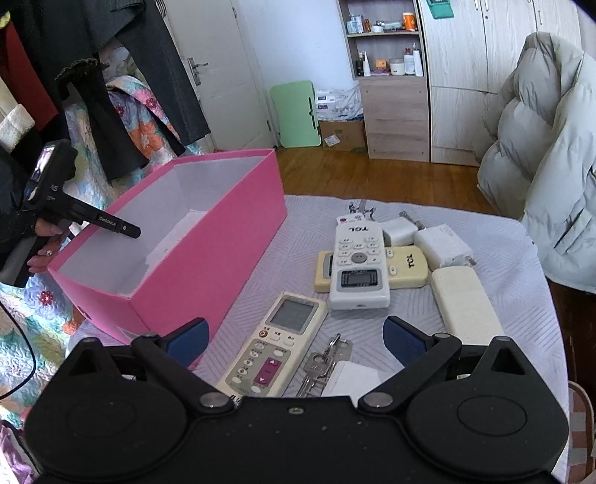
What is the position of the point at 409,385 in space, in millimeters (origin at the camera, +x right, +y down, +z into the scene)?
(29, 32, 61)

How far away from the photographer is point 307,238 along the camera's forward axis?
1.215 feet

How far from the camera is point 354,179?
67.56 inches

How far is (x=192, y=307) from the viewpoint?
245 mm

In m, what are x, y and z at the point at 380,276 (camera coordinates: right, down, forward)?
(0.080, 0.016, 0.248)

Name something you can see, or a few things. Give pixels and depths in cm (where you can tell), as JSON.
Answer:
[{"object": "floral quilt", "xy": [149, 123], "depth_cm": 87.7}, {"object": "cloth-covered table", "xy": [514, 290], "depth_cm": 22.8}, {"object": "white door", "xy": [227, 71], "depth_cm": 161.1}, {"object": "beige remote", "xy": [276, 346], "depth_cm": 23.2}, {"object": "grey puffer jacket", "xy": [548, 160]}]

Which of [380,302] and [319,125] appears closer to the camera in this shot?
[380,302]

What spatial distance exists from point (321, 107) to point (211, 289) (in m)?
1.935

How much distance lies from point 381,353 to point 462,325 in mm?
77

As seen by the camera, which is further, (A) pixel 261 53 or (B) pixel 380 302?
(A) pixel 261 53

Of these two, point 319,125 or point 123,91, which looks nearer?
point 123,91

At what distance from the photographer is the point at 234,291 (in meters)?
0.308

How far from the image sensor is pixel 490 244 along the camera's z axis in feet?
0.945

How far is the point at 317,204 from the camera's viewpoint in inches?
16.87

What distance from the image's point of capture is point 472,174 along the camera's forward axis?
149.8 cm

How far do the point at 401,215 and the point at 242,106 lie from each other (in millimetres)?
1912

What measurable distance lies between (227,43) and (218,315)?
2.091 m

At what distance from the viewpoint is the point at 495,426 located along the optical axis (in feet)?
0.129
